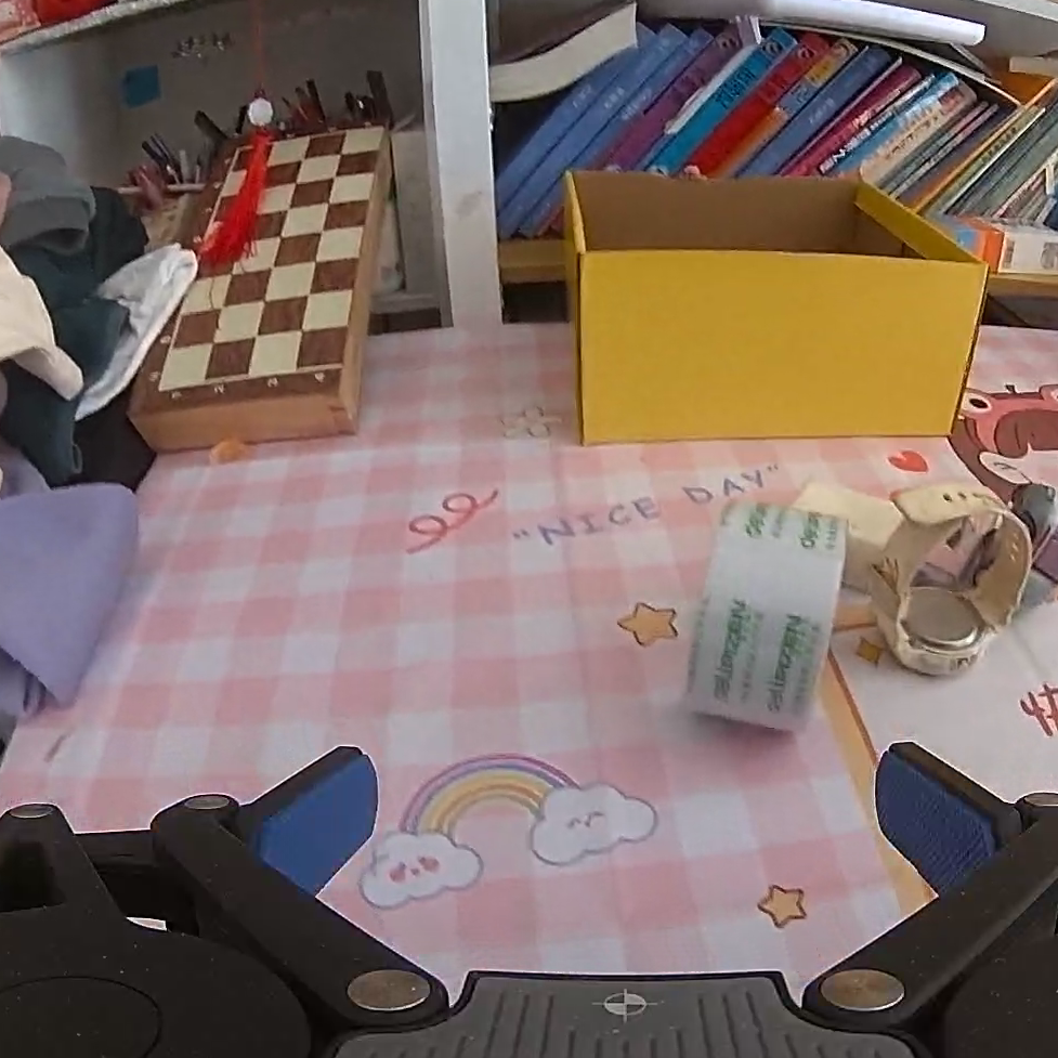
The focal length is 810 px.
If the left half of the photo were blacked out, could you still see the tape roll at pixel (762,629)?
Yes.
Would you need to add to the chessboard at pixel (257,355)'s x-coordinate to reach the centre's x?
Yes.
